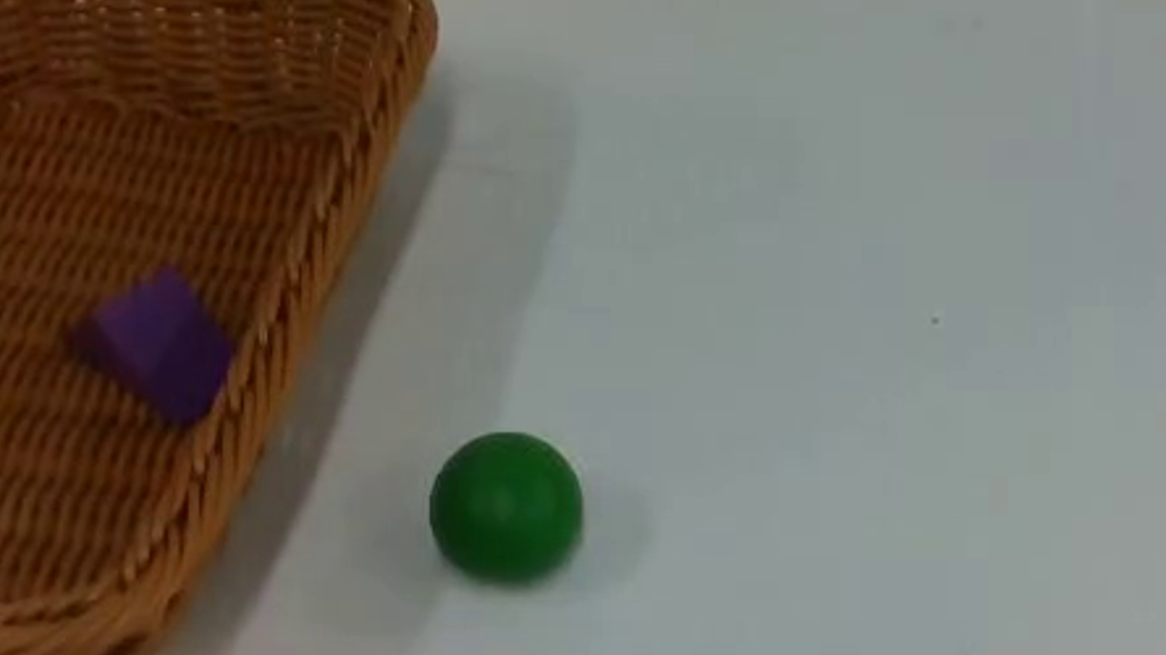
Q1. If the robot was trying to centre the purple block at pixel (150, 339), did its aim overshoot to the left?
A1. No

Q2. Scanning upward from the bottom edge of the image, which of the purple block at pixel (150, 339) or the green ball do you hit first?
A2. The green ball

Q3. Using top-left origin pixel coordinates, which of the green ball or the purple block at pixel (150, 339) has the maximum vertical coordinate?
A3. The green ball

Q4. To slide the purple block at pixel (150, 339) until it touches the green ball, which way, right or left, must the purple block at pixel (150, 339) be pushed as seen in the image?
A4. Right

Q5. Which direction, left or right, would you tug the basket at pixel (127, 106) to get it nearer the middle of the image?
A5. Right

